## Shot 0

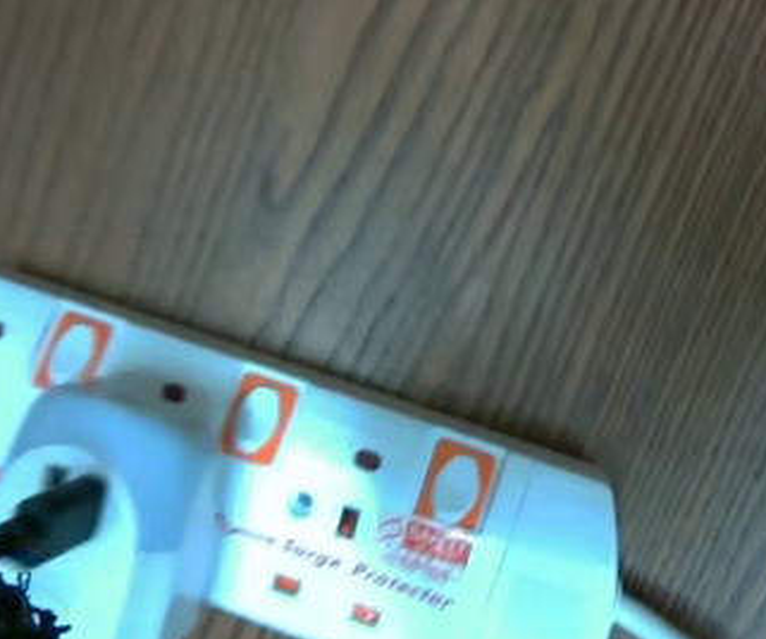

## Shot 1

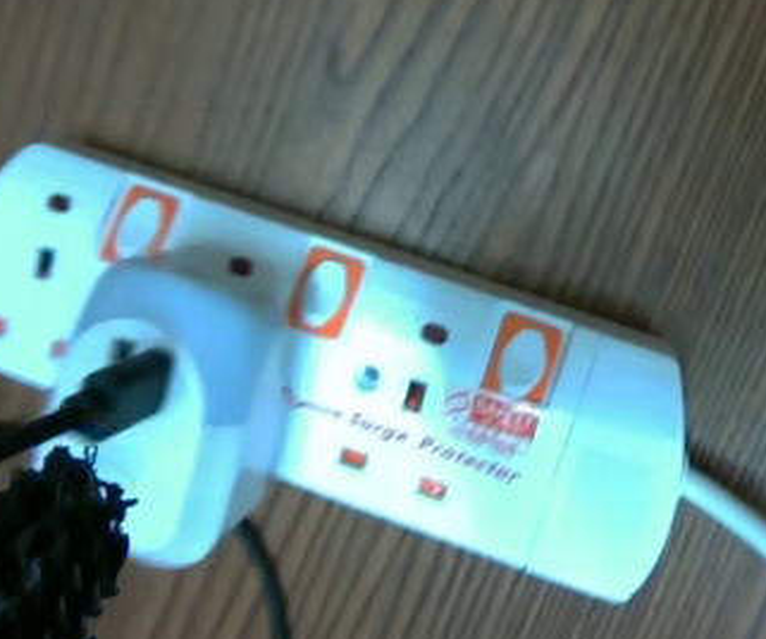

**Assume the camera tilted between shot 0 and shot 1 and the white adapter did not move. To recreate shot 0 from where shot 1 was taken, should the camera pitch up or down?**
up

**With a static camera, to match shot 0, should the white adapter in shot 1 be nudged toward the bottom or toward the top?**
toward the bottom

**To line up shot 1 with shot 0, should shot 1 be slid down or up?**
down

